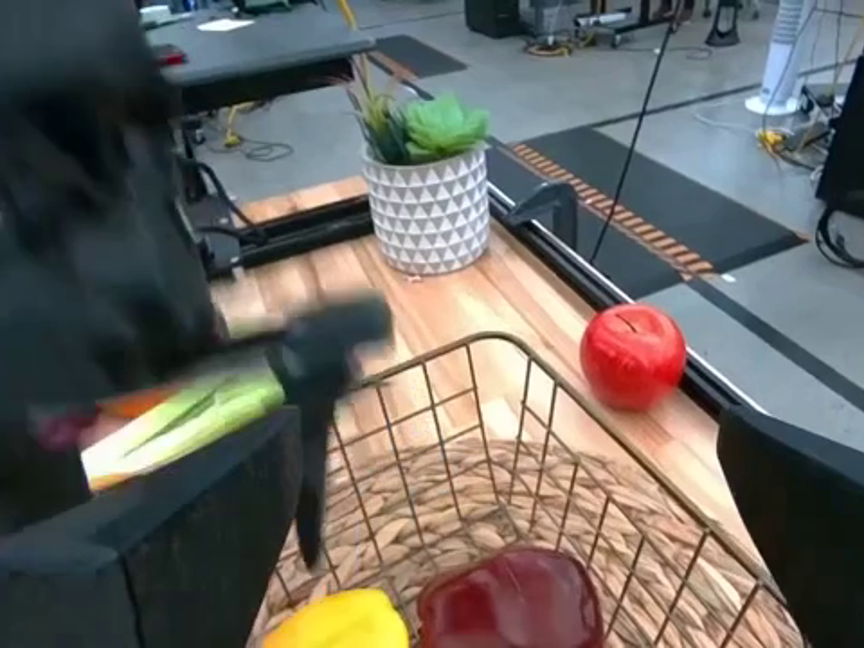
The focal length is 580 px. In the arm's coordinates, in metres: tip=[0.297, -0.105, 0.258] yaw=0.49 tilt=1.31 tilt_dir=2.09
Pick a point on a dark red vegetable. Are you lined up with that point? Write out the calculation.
Dark red vegetable: pixel (515, 602)
Where the gripper would land, going straight down: below the image
Offset right in the image ~ -0.002 m
Offset up in the image ~ 0.070 m
Image right, in the arm's axes = (cos(yaw), sin(yaw)) = (cos(0.49), sin(0.49)) = (0.882, 0.471)
Image up, in the arm's axes = (-sin(yaw), cos(yaw)) = (-0.471, 0.882)
Move = offset right * image right + offset up * image up = -0.002 * (0.882, 0.471) + 0.070 * (-0.471, 0.882) = (-0.035, 0.061) m
Target = tip + move = (0.297, -0.105) + (-0.035, 0.061) = (0.262, -0.044) m
Distance to move = sqrt((-0.035)**2 + 0.061**2) = 0.070 m
Lined up (within 0.02 m)? 0.070 >= 0.02, so no
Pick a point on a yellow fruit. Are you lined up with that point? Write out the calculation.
Yellow fruit: pixel (351, 620)
Where the gripper would land, going straight down: below the image
Offset right in the image ~ -0.080 m
Offset up in the image ~ 0.064 m
Image right, in the arm's axes = (cos(yaw), sin(yaw)) = (cos(0.49), sin(0.49)) = (0.882, 0.471)
Image up, in the arm's axes = (-sin(yaw), cos(yaw)) = (-0.471, 0.882)
Move = offset right * image right + offset up * image up = -0.080 * (0.882, 0.471) + 0.064 * (-0.471, 0.882) = (-0.101, 0.019) m
Target = tip + move = (0.297, -0.105) + (-0.101, 0.019) = (0.196, -0.086) m
Distance to move = sqrt((-0.101)**2 + 0.019**2) = 0.103 m
Lined up (within 0.02 m)? 0.103 >= 0.02, so no
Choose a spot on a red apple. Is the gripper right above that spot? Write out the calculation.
Red apple: pixel (632, 339)
Where the gripper would land, going straight down: below the image
Offset right in the image ~ 0.098 m
Offset up in the image ~ 0.273 m
Image right, in the arm's axes = (cos(yaw), sin(yaw)) = (cos(0.49), sin(0.49)) = (0.882, 0.471)
Image up, in the arm's axes = (-sin(yaw), cos(yaw)) = (-0.471, 0.882)
Move = offset right * image right + offset up * image up = 0.098 * (0.882, 0.471) + 0.273 * (-0.471, 0.882) = (-0.042, 0.287) m
Target = tip + move = (0.297, -0.105) + (-0.042, 0.287) = (0.255, 0.182) m
Distance to move = sqrt((-0.042)**2 + 0.287**2) = 0.290 m
Lined up (within 0.02 m)? 0.290 >= 0.02, so no
